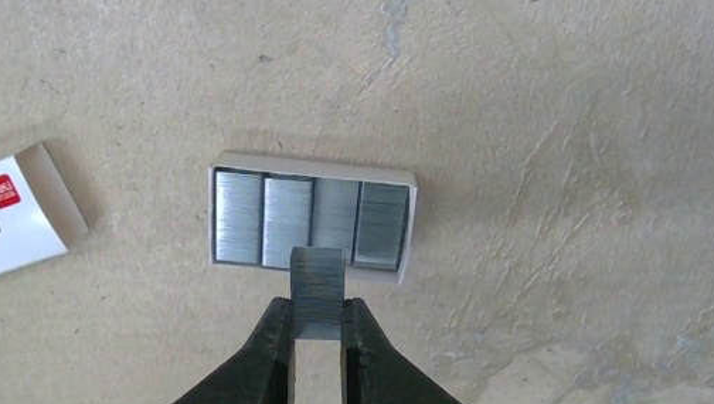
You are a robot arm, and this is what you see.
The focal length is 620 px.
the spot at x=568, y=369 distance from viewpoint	195 millimeters
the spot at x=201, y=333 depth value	196 millimeters
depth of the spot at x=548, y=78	163 millimeters
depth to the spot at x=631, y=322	188 millimeters
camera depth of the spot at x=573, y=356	193 millimeters
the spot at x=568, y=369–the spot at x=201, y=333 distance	118 millimeters
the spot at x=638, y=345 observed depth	191 millimeters
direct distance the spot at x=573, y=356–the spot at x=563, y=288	25 millimeters
